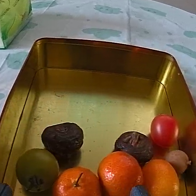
Question: width of the green tomato near [37, 170]? Reply in plain English.
Answer: In reality, the green tomato near [37, 170] is 1.4 in wide.

Question: How far back from the lens is the green tomato near [37, 170]? Reply in plain English.
Answer: By my estimate, the green tomato near [37, 170] is 6.5 in from the camera.

